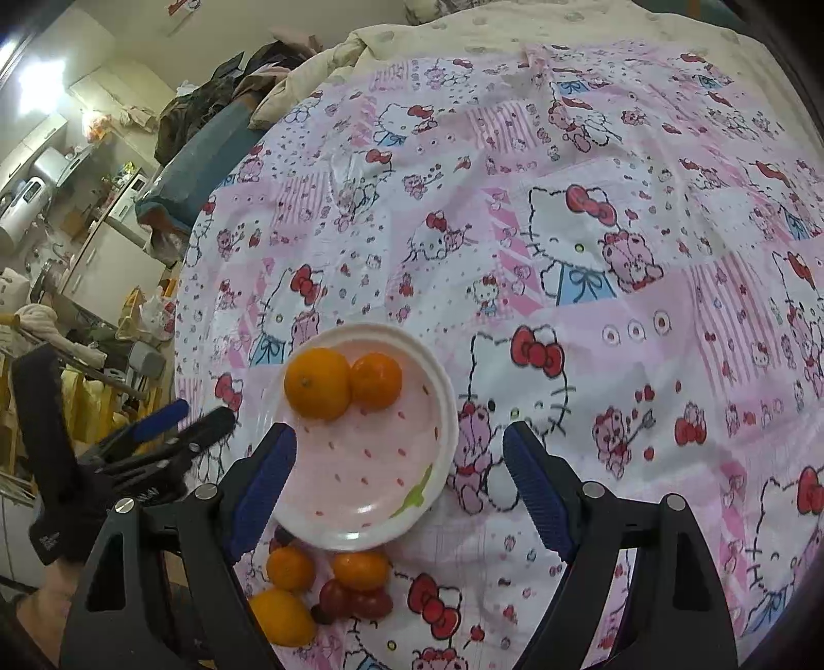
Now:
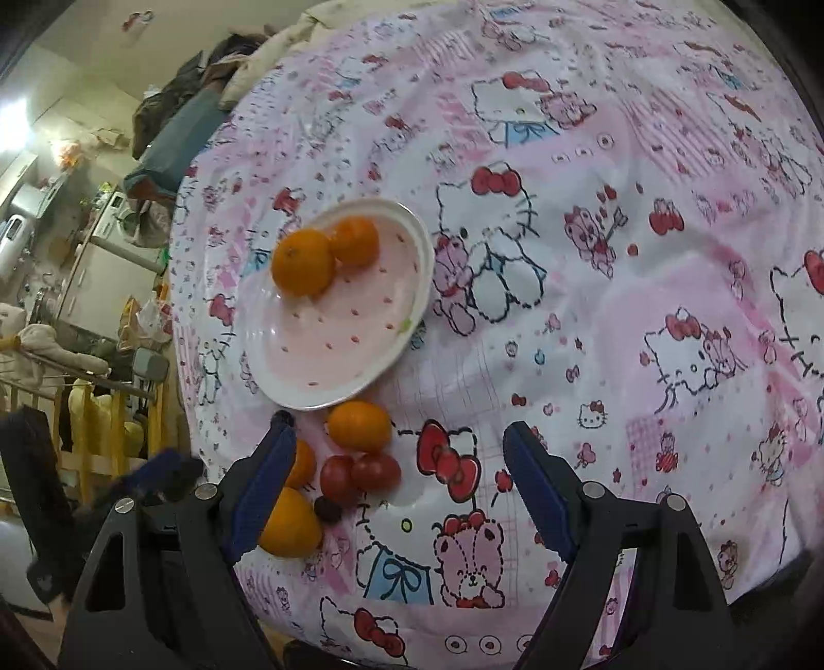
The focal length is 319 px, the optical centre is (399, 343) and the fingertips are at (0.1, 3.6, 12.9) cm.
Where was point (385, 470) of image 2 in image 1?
[379, 604]
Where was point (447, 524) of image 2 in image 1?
[425, 653]
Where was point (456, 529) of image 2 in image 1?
[432, 657]
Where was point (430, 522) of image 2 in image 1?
[412, 649]
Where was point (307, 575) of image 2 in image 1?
[298, 656]
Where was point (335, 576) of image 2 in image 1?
[324, 662]
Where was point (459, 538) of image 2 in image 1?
[433, 663]
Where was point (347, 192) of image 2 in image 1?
[374, 303]
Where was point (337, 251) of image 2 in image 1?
[356, 386]
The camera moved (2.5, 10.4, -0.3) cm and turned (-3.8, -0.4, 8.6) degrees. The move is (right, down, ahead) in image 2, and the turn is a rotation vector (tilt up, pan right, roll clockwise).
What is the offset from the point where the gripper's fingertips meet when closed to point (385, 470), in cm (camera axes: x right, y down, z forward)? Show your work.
In image 1: (379, 604)
Lens distortion: too large to triangulate
Depth by eye ≈ 19.5 cm
Right of the camera ≈ -0.9 cm
Down from the camera ≈ 8.2 cm
Offset = (right, down, depth) - fingertips = (-0.9, 8.2, 19.5) - (0.1, 3.6, 12.9) = (-1.0, 4.6, 6.6) cm
Would closing now pinch that exact spot? no
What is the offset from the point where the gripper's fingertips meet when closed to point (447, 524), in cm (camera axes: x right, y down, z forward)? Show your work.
In image 1: (425, 653)
Lens distortion: too large to triangulate
Depth by eye ≈ 16.8 cm
Right of the camera ≈ 2.9 cm
Down from the camera ≈ 10.9 cm
Offset = (right, down, depth) - fingertips = (2.9, 10.9, 16.8) - (0.1, 3.6, 12.9) = (2.8, 7.3, 3.9) cm
Would closing now pinch that exact spot? no
